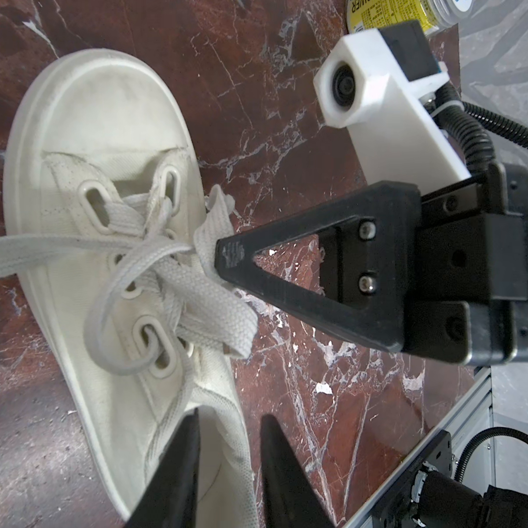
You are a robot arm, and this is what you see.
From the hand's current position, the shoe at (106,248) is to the left.
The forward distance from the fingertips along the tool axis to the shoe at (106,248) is 5.7 cm.
